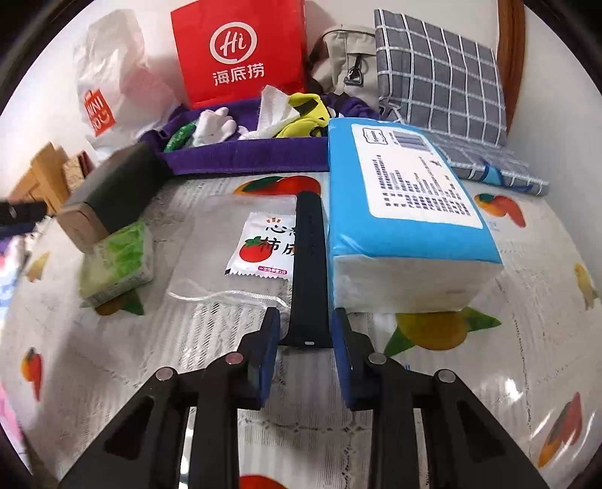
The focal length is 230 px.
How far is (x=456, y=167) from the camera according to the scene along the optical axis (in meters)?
0.20

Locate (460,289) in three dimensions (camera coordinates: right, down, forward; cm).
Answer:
(8.0, 1.7, 10.0)

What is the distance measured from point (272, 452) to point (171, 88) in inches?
22.04

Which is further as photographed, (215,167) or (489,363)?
(215,167)

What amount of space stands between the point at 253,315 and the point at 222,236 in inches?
2.93

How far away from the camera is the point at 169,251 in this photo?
16.8cm

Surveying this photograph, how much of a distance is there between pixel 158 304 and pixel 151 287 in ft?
0.06

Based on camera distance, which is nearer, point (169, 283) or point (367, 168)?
point (367, 168)

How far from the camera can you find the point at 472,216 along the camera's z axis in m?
0.10

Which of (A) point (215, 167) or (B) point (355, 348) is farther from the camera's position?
(A) point (215, 167)

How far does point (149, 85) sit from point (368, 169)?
1.477ft

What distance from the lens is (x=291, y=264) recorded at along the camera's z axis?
145 millimetres

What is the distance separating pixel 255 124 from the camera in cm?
32.3

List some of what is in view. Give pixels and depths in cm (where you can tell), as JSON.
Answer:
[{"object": "tomato sachet", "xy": [260, 248], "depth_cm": 15.6}, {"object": "dark blue strap", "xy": [309, 263], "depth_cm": 14.5}, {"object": "big blue tissue pack", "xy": [406, 210], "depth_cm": 9.9}, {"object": "grey checked cushion", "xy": [443, 71]}, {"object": "red bag", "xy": [240, 52]}, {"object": "white shopping bag", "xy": [112, 89]}]

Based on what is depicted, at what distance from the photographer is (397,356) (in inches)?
4.35

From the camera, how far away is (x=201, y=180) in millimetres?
232

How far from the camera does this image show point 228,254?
0.16 m

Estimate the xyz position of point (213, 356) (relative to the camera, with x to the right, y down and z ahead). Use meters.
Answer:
(-0.052, 0.057, 0.115)
